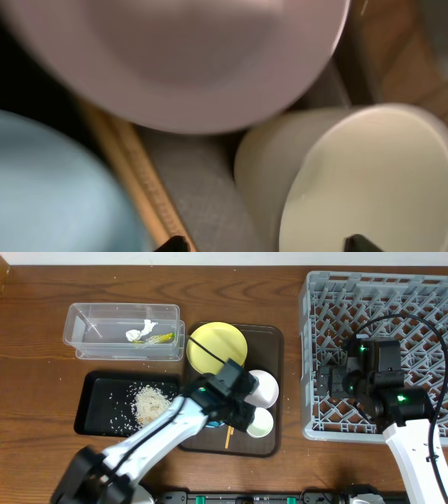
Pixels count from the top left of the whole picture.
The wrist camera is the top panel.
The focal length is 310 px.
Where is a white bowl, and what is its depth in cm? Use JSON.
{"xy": [178, 37], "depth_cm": 14.9}
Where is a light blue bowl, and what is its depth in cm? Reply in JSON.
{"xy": [24, 210], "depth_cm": 13.8}
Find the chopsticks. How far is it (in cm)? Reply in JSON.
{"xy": [140, 189], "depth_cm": 15.4}
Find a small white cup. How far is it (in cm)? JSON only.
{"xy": [367, 198], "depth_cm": 14.7}
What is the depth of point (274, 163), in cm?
10.9
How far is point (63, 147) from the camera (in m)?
0.140
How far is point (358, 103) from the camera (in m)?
0.188
